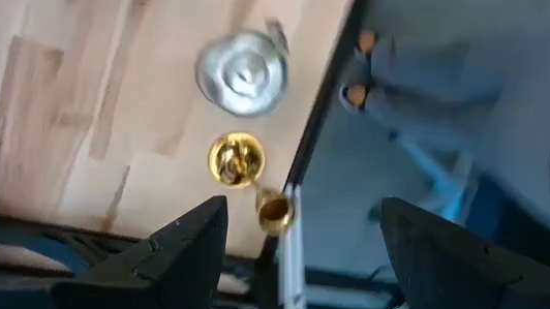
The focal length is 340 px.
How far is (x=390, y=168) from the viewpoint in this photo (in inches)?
59.25

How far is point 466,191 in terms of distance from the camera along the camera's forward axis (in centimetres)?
136.5

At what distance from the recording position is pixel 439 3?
1350mm

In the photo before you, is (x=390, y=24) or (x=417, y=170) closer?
(x=390, y=24)

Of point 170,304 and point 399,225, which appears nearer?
point 170,304

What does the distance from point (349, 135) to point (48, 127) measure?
3.937 ft

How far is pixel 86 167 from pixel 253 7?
25.3 centimetres

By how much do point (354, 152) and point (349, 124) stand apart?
0.12 m

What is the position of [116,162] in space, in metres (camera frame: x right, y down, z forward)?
(-0.175, 0.009, 0.367)

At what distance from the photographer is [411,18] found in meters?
1.32

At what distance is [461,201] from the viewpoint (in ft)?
4.61

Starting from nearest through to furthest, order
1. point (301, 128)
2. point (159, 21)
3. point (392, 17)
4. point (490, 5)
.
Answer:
point (159, 21)
point (301, 128)
point (392, 17)
point (490, 5)

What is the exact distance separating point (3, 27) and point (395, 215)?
382mm

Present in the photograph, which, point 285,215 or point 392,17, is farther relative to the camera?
point 392,17

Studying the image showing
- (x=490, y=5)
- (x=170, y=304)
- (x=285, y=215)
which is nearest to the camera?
(x=170, y=304)

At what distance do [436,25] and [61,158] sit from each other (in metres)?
1.45

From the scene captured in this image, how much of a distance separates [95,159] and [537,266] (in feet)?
1.26

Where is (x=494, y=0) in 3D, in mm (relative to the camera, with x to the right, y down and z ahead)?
(945, -662, 1433)

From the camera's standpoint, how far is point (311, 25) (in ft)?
1.30

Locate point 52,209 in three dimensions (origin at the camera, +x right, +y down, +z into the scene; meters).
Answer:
(-0.242, 0.060, 0.359)

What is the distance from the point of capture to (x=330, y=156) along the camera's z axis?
140.3 cm

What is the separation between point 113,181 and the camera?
37.1 centimetres

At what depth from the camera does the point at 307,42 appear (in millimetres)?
398
